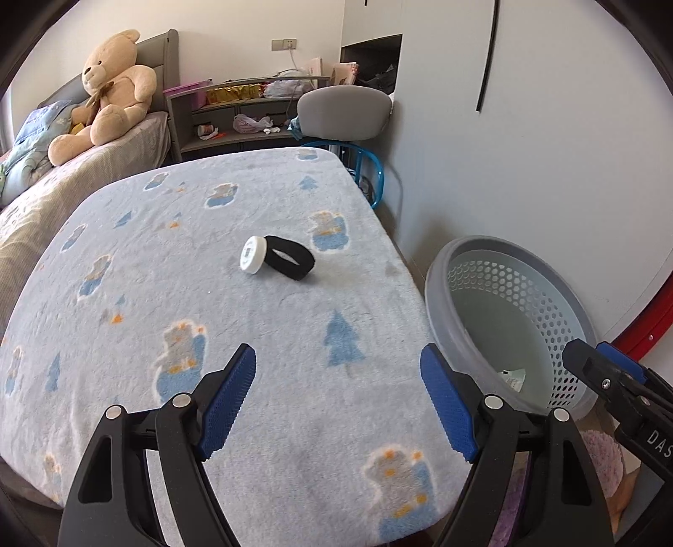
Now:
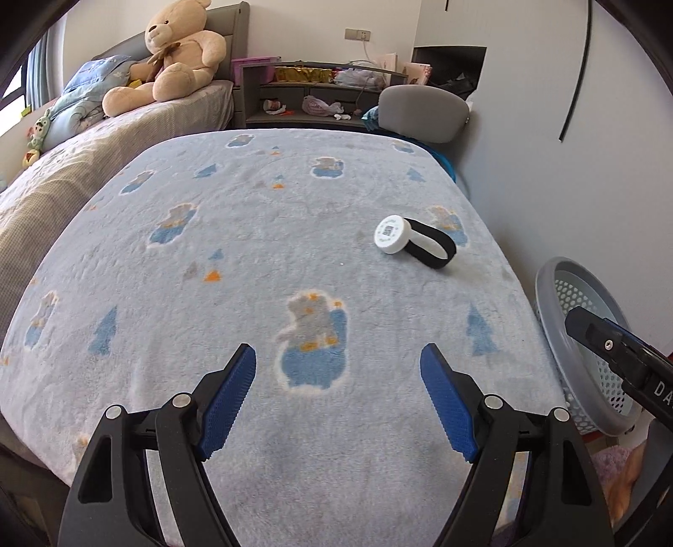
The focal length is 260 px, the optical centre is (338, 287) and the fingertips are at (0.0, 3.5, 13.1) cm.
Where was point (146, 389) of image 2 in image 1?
[79, 412]
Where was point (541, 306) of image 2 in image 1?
[428, 297]
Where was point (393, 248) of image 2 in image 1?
[252, 269]
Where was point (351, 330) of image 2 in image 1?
[208, 353]
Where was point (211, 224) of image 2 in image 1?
[120, 272]
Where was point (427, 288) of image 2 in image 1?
[286, 302]
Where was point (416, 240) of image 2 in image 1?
[276, 256]
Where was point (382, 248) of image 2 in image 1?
[245, 270]
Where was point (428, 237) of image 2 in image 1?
[282, 252]
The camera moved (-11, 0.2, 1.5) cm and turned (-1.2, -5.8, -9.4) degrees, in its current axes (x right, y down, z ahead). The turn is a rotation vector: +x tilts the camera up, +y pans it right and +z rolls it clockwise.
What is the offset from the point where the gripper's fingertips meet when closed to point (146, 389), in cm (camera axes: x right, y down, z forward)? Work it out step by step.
In image 1: (79, 412)
Lens distortion: too large to triangulate
Estimated depth ≈ 14.1 cm
Right of the camera ≈ -14.1 cm
Down from the camera ≈ 7.5 cm
Offset = (right, down, depth) − fingertips = (-14.1, 7.5, 14.1) − (0.0, 3.5, 13.1) = (-14.1, 4.0, 1.0) cm
Between the fingers? no
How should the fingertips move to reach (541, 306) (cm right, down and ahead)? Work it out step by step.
In image 1: (428, 297)
Lens distortion: too large to triangulate
Estimated depth ≈ 21.3 cm
Right of the camera ≈ 21.6 cm
Down from the camera ≈ 2.0 cm
Offset = (right, down, depth) − fingertips = (21.6, 2.0, 21.3) − (0.0, 3.5, 13.1) = (21.6, -1.5, 8.2) cm
Between the fingers? no
